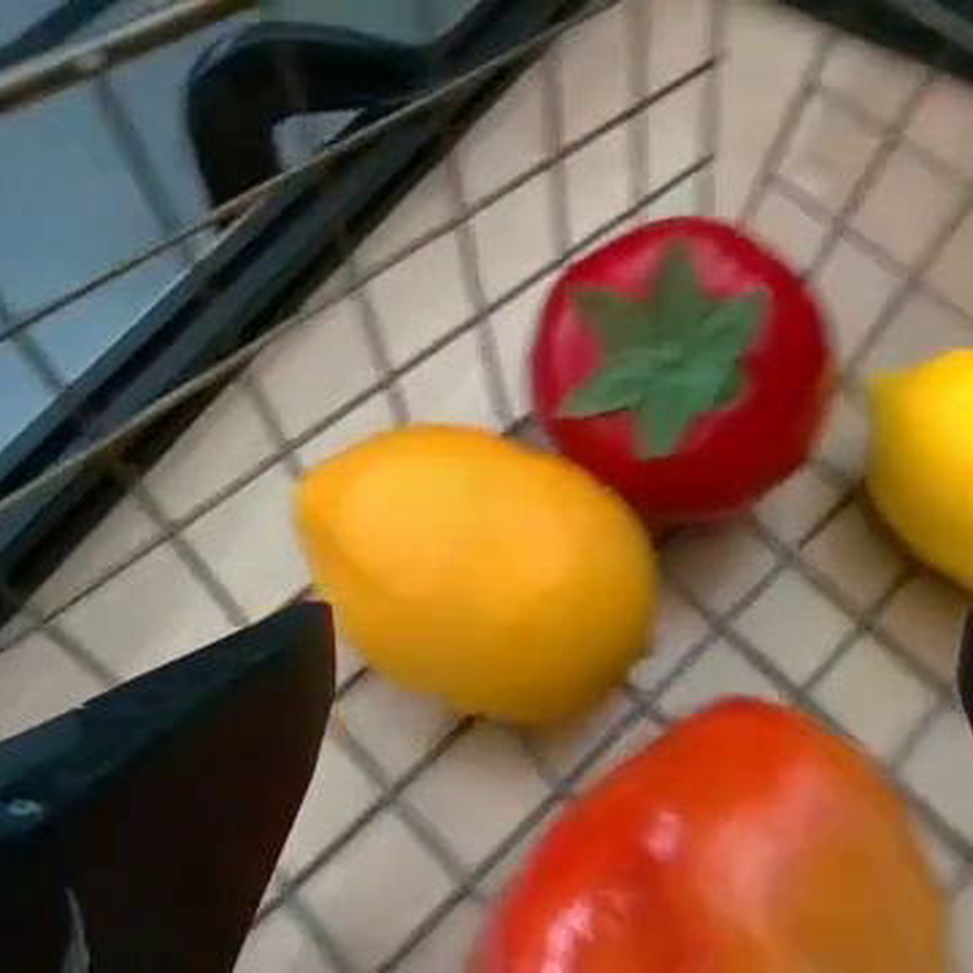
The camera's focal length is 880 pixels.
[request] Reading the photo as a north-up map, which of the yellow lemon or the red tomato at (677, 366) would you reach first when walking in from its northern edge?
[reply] the red tomato
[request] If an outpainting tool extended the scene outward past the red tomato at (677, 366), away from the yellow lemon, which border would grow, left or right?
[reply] right
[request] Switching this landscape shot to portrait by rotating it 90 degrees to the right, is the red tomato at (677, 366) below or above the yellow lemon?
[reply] below
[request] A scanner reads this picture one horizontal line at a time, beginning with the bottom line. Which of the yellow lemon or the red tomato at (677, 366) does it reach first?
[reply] the yellow lemon
